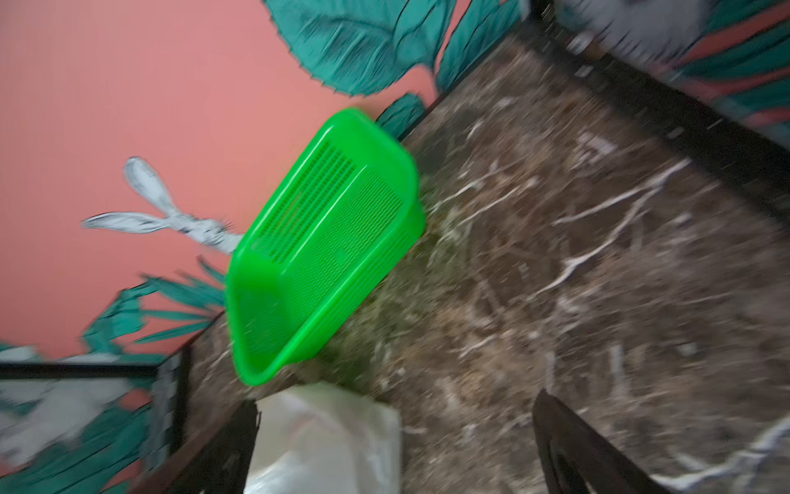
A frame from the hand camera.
How far the fingers are from the green basket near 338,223?
(1) 21 centimeters
(2) 44 centimeters
(3) 65 centimeters
(4) 31 centimeters
Answer: 2
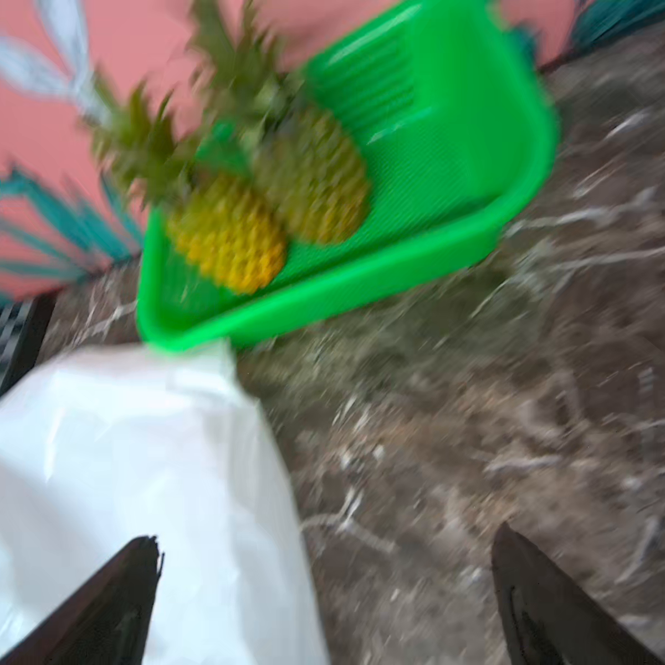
How far the fingers are from the pineapple near 308,164?
(1) 16 centimeters
(2) 31 centimeters
(3) 59 centimeters
Answer: 2
